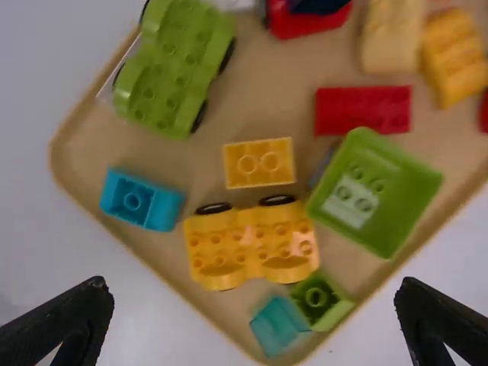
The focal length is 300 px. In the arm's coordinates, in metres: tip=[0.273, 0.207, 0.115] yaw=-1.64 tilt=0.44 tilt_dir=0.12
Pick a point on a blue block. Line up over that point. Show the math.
Blue block: at (149, 206)
Where the gripper would land: (266, 229)
Gap right in the image ≈ -0.087 m
Gap up in the image ≈ 0.017 m
Image right, in the arm's axes = (cos(yaw), sin(yaw)) = (cos(-1.64), sin(-1.64)) = (-0.069, -0.998)
Image up, in the arm's axes = (-sin(yaw), cos(yaw)) = (0.998, -0.069)
Move = gap right × image right + gap up × image up = -0.087 × (-0.069, -0.998) + 0.017 × (0.998, -0.069) = (0.023, 0.086) m
Goal = tip + move = (0.273, 0.207) + (0.023, 0.086) = (0.296, 0.293) m
Distance to move = √(0.023² + 0.086²) = 0.089 m
Lined up to begin with (within 0.02 m)? 0.089 ≥ 0.02, so no
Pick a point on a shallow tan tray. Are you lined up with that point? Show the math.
Shallow tan tray: at (261, 98)
Where the gripper would land: (266, 229)
Gap right in the image ≈ -0.003 m
Gap up in the image ≈ 0.099 m
Image right, in the arm's axes = (cos(yaw), sin(yaw)) = (cos(-1.64), sin(-1.64)) = (-0.069, -0.998)
Image up, in the arm's axes = (-sin(yaw), cos(yaw)) = (0.998, -0.069)
Move = gap right × image right + gap up × image up = -0.003 × (-0.069, -0.998) + 0.099 × (0.998, -0.069) = (0.099, -0.004) m
Goal = tip + move = (0.273, 0.207) + (0.099, -0.004) = (0.372, 0.203) m
Distance to move = √(0.099² + (-0.004)²) = 0.099 m
Lined up (within 0.02 m)? 0.099 ≥ 0.02, so no
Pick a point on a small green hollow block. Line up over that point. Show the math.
Small green hollow block: at (375, 191)
Where the gripper would land: (266, 229)
Gap right in the image ≈ 0.076 m
Gap up in the image ≈ 0.027 m
Image right, in the arm's axes = (cos(yaw), sin(yaw)) = (cos(-1.64), sin(-1.64)) = (-0.069, -0.998)
Image up, in the arm's axes = (-sin(yaw), cos(yaw)) = (0.998, -0.069)
Move = gap right × image right + gap up × image up = 0.076 × (-0.069, -0.998) + 0.027 × (0.998, -0.069) = (0.022, -0.078) m
Goal = tip + move = (0.273, 0.207) + (0.022, -0.078) = (0.295, 0.129) m
Distance to move = √(0.022² + (-0.078)²) = 0.081 m
Lined up to begin with (within 0.02 m)? 0.081 ≥ 0.02, so no
